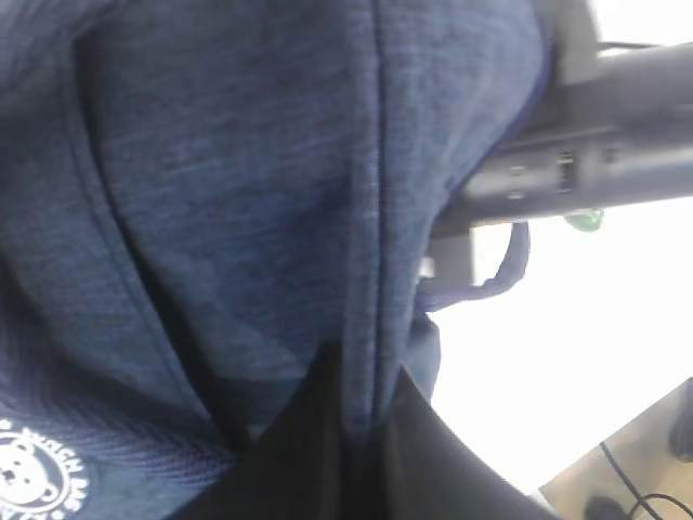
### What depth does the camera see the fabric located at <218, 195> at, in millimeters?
102 mm

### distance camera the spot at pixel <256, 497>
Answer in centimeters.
6.5 cm

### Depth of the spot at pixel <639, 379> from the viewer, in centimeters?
42.4 cm

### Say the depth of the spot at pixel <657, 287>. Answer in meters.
0.420 m

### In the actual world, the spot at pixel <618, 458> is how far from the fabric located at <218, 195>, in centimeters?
142.5 cm

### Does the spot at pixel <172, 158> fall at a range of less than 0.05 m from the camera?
nope

